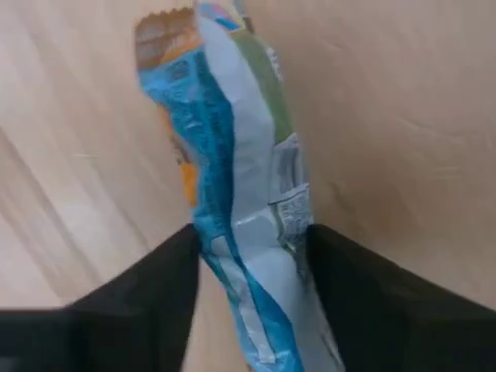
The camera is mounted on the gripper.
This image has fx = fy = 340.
### Are the gripper fingertips closer than 5 centimetres to the blue-and-silver granola bar seen at (x=246, y=196)?
yes

